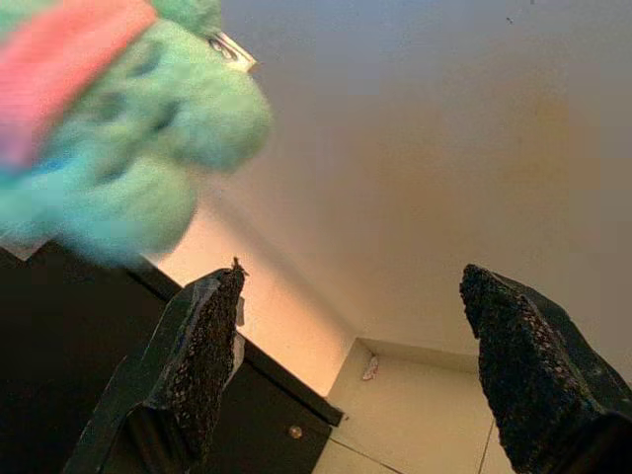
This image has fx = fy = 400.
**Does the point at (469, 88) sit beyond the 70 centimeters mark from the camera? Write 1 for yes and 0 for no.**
0

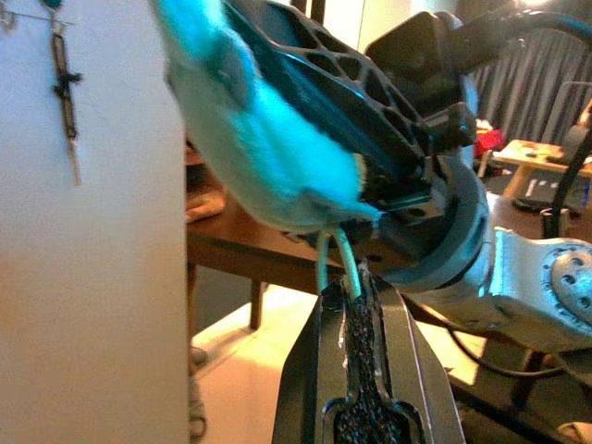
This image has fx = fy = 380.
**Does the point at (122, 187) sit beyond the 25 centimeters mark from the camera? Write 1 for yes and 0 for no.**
1

